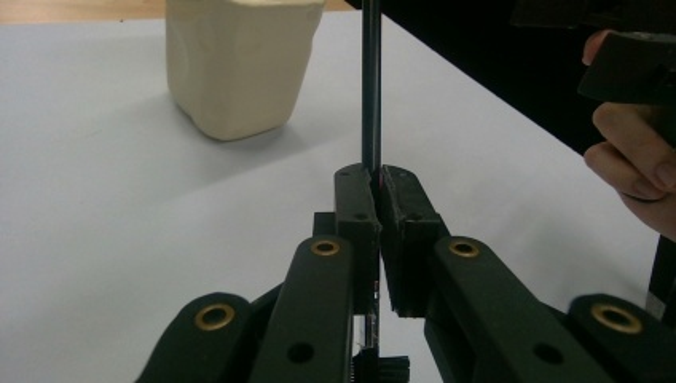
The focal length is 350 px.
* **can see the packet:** nope
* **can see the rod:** yep
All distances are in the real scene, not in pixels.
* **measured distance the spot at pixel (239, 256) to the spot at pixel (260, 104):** 110 mm
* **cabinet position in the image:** no cabinet visible
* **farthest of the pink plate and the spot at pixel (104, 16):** not in this picture
